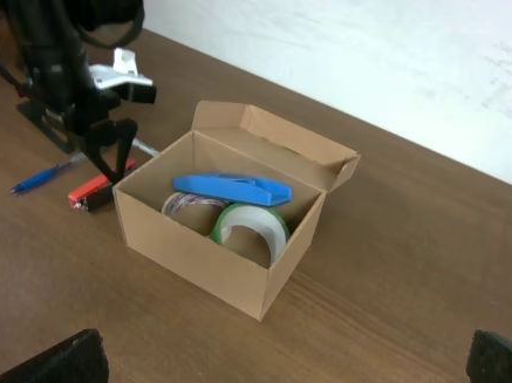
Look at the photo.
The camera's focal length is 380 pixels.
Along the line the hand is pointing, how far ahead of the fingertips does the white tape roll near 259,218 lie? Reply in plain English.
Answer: I'd say 342 mm.
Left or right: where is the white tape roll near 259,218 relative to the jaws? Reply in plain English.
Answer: That's left.
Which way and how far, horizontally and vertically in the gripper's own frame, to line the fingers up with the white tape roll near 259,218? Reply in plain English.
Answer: You'd move 40 mm left and 129 mm down.
